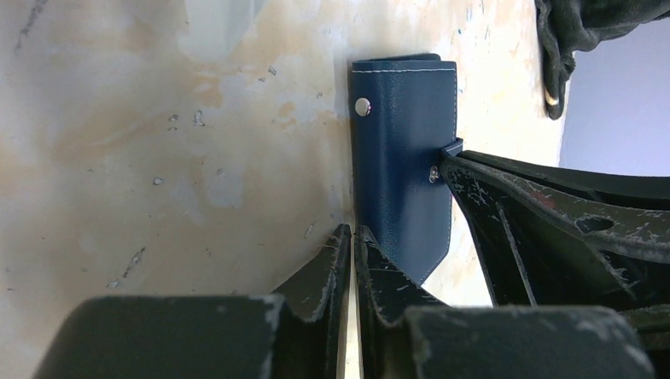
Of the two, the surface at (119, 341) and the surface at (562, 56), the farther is the surface at (562, 56).
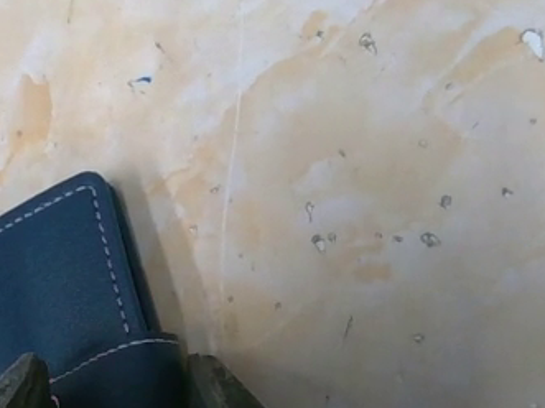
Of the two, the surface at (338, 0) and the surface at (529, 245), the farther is the surface at (338, 0).
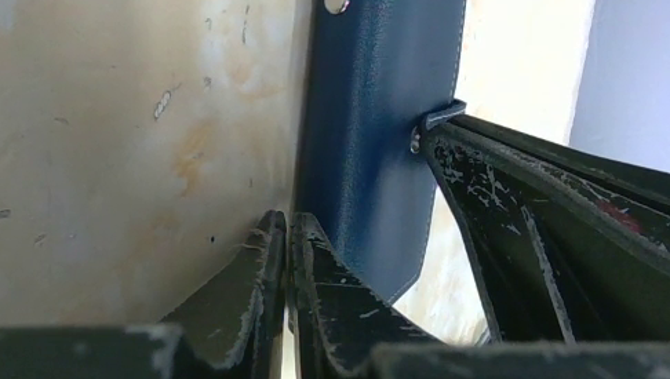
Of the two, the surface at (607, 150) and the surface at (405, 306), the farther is the surface at (607, 150).
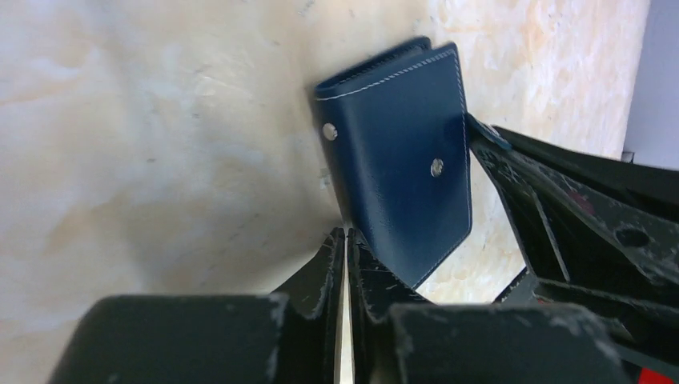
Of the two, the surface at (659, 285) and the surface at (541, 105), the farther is the surface at (541, 105).
